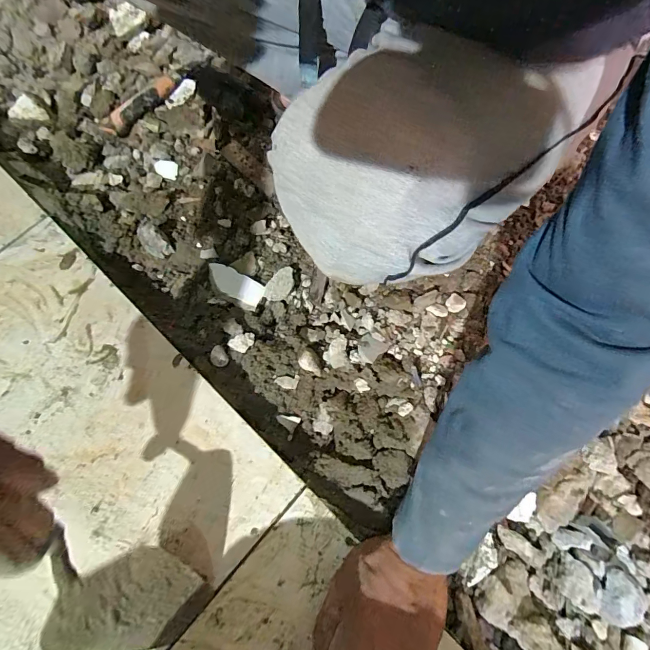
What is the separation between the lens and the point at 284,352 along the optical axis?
0.474 m

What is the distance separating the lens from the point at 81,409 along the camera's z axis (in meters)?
0.456

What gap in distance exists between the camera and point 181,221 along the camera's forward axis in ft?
1.909

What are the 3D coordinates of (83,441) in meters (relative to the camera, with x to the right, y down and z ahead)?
(-0.253, 0.121, 0.440)

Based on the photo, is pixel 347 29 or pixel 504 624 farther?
pixel 347 29

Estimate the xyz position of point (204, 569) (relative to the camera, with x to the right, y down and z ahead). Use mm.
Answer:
(-109, 225, 386)

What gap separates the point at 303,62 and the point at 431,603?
0.588 metres

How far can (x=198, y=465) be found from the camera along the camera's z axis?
0.419m

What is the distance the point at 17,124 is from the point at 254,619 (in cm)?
86.0

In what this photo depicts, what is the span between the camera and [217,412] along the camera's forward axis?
17.06 inches

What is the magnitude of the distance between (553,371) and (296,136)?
191 millimetres

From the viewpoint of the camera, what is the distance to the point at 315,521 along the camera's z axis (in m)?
0.387

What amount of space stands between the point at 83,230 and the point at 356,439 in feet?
1.561

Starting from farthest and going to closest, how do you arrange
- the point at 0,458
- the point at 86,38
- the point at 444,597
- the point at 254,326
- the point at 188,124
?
1. the point at 86,38
2. the point at 188,124
3. the point at 254,326
4. the point at 444,597
5. the point at 0,458

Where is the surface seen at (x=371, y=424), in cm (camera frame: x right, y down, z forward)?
(5.3, 10.8, 43.0)

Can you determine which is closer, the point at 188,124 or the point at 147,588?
the point at 147,588

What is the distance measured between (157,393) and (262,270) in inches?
7.81

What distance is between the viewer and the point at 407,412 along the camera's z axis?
433 mm

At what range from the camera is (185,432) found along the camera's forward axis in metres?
0.430

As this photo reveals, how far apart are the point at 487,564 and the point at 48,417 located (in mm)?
482

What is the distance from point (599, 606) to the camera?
1.183ft

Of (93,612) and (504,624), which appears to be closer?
(93,612)

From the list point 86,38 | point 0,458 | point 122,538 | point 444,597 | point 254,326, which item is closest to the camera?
point 0,458
